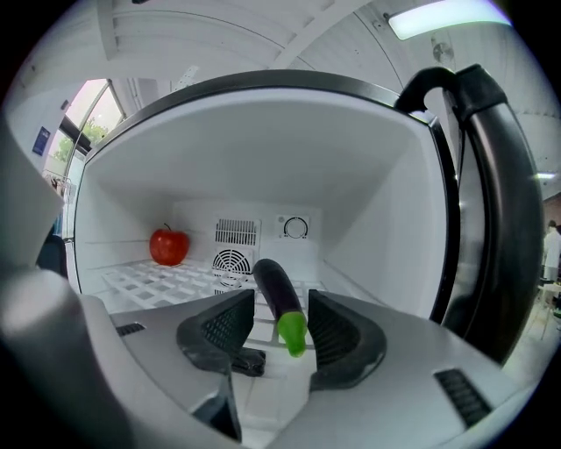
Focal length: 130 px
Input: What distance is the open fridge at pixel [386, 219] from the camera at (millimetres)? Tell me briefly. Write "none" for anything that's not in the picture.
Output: 80 mm or so.
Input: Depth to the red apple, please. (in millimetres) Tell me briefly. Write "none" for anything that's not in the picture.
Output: Estimated at 206 mm.
